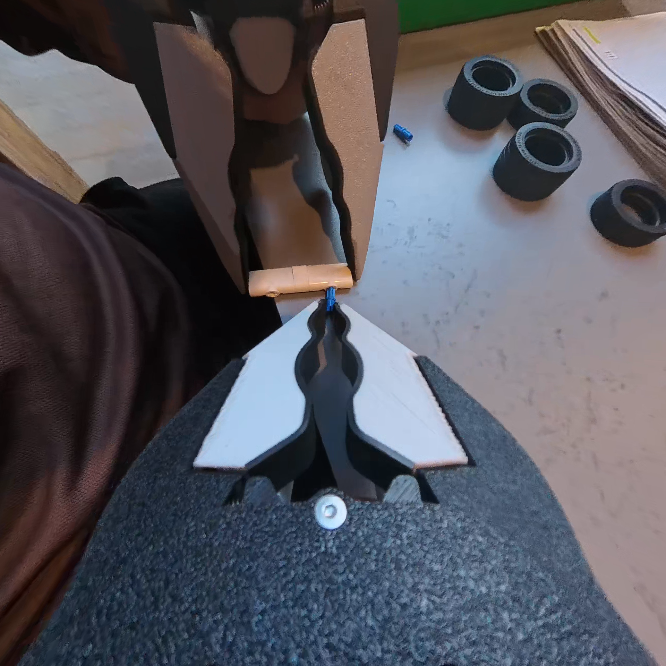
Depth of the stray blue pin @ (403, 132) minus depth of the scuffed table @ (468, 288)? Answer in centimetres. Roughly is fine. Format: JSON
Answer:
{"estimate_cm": 3}
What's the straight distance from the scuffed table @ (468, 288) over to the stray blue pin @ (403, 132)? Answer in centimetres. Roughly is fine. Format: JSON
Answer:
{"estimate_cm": 12}
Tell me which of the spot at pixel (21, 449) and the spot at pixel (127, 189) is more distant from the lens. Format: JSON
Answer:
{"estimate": "spot at pixel (127, 189)"}
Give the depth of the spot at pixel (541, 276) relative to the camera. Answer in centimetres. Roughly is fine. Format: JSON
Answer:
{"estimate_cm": 17}
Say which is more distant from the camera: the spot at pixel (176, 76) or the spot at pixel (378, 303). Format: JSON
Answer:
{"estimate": "spot at pixel (378, 303)"}
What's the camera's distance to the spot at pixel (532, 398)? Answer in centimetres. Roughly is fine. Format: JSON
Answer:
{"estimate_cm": 15}
